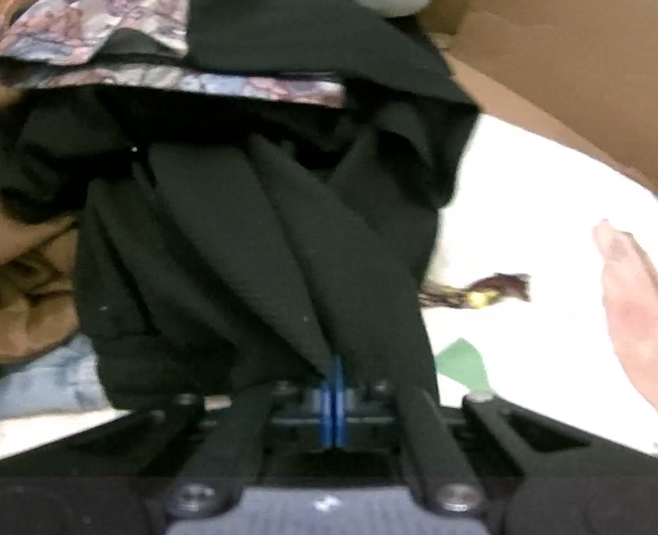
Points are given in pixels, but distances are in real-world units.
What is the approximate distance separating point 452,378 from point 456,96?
175mm

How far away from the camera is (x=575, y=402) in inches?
10.81

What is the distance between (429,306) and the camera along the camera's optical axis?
29.7 cm

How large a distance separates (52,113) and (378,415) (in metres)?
0.191

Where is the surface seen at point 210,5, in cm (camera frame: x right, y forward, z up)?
(-6.3, 19.7, 13.7)

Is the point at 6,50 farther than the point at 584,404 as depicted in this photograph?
No

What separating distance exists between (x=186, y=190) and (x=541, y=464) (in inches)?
6.39

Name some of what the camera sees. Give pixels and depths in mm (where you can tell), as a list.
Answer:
- black garment [258,231]
- floral patterned cloth [100,19]: 171 mm

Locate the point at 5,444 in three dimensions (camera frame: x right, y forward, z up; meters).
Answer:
(-0.184, 0.187, -0.102)

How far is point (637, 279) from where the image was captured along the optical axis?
13.70 inches

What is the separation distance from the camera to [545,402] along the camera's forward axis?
0.272 m

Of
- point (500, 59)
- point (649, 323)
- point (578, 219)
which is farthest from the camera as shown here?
point (500, 59)

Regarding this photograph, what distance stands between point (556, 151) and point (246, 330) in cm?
41.3

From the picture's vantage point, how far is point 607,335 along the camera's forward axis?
31.1 cm

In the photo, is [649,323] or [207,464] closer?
[207,464]

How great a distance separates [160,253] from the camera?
177 mm

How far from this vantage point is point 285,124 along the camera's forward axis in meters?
0.208

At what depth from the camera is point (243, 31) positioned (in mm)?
201
